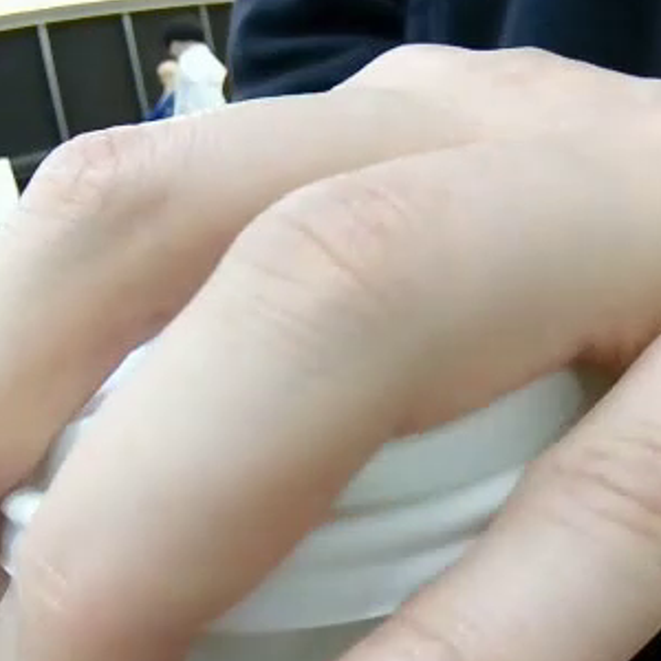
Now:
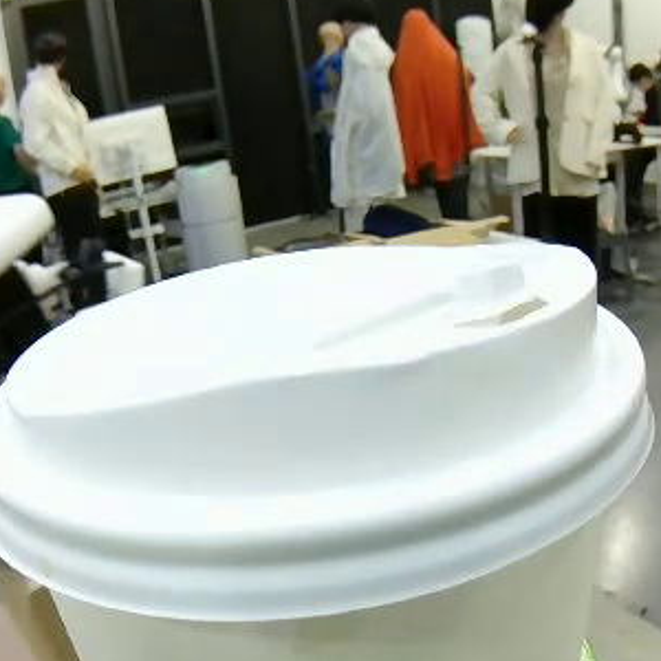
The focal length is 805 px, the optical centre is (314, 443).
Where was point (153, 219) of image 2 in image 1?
hidden
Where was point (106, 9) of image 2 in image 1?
out of view
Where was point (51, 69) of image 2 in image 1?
out of view
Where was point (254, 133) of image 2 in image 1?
hidden
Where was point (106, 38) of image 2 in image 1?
out of view
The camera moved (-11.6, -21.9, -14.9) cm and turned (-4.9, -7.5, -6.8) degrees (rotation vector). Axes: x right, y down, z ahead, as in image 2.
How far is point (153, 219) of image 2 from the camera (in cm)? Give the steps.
In image 1: hidden, so can't triangulate
Depth ≈ 528.5 cm
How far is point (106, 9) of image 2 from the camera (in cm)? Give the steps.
In image 1: out of view, so can't triangulate
Depth ≈ 564.9 cm
